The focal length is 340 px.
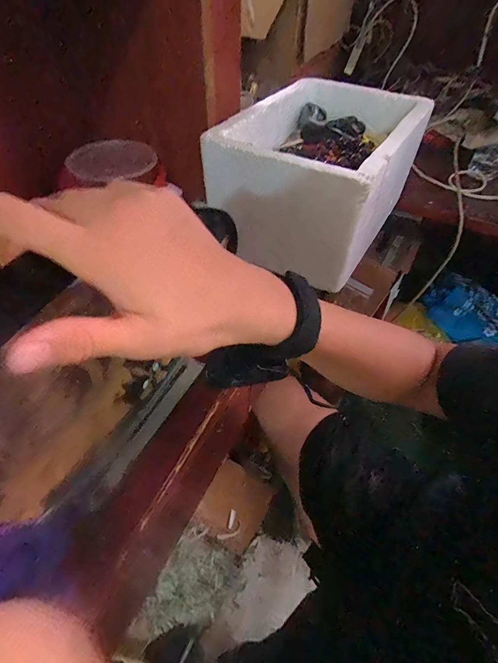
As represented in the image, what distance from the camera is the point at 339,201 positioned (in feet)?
1.320

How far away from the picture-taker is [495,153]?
0.781m

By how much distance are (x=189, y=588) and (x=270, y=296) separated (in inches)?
20.06

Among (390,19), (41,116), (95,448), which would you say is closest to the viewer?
(95,448)

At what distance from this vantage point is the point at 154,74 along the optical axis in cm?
50.1

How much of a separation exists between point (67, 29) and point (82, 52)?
0.092ft

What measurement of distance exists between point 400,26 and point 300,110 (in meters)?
0.414

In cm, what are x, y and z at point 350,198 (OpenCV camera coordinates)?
(11.6, -15.2, 39.2)

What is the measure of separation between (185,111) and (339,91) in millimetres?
261

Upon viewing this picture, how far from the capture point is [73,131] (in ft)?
1.923

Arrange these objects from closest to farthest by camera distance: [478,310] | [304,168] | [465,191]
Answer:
[304,168] < [465,191] < [478,310]

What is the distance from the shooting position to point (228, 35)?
49.9 cm

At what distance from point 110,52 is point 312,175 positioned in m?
0.370

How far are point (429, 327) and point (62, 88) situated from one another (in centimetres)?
97.4

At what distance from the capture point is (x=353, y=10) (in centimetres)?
78.5

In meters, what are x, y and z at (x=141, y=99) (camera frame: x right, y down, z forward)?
(-0.168, -0.363, 0.535)

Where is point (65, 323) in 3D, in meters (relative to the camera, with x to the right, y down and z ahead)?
(-0.082, -0.004, 0.154)

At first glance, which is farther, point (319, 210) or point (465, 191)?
point (465, 191)

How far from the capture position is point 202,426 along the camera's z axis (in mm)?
380

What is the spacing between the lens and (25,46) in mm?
504

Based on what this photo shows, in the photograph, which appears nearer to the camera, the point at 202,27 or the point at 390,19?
the point at 202,27

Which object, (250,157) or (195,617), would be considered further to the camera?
(195,617)

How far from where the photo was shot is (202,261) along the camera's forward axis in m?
0.216
